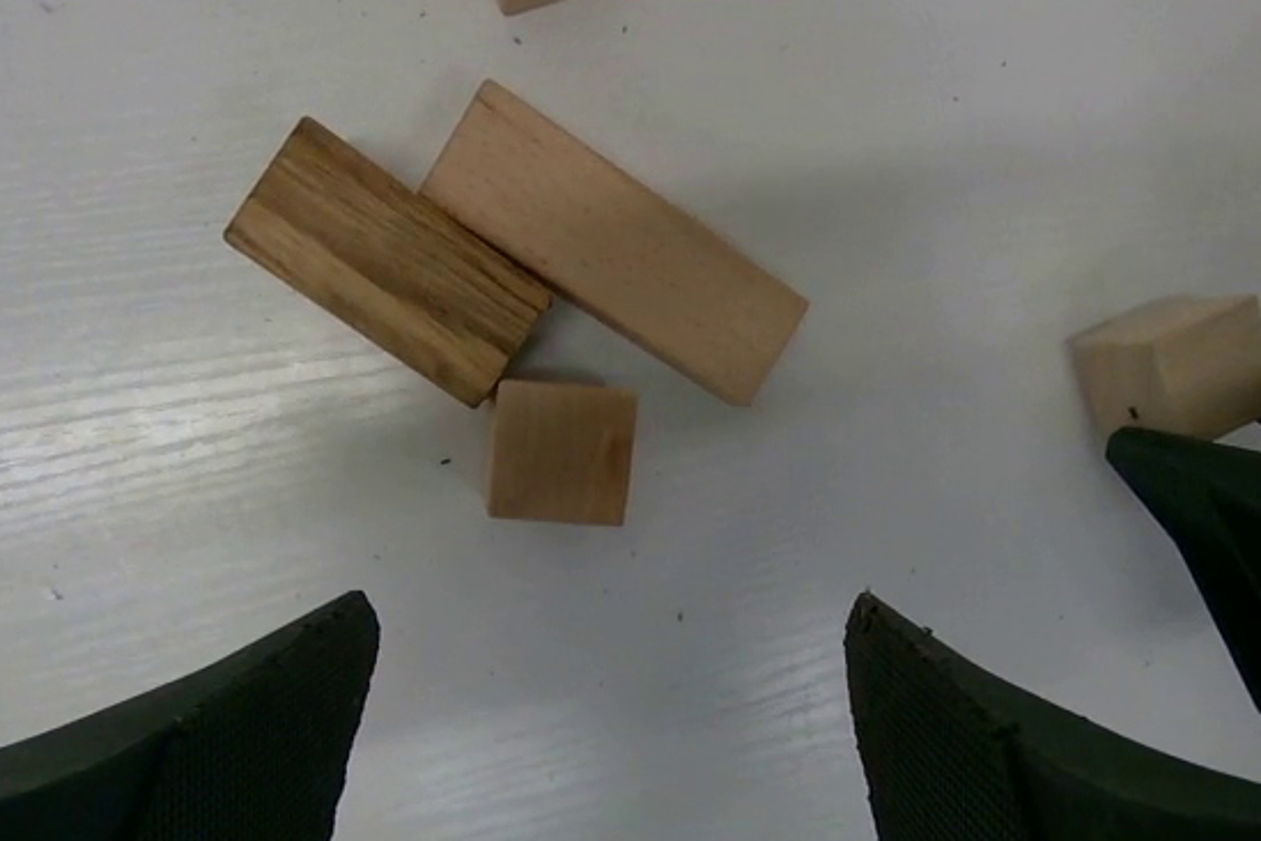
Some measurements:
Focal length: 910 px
Q1. What's the camera's distance to the small tan cube? Give it in mm.
A1. 196 mm

Q2. Tell me the width of the dark streaked block at 389,263 in the real world. Give it in mm.
A2. 29 mm

Q3. How far is the long light block at 614,242 from where the picture was taken? Give it in mm.
A3. 205 mm

Q4. How long is the long light block at 614,242, as best you can tell? Give it in mm.
A4. 89 mm

Q5. how wide is the small tan cube, more than 17 mm? (Y/N)
A5. Y

Q6. Could you tell me how long the dark streaked block at 389,263 is in the real world? Give it in mm.
A6. 60 mm

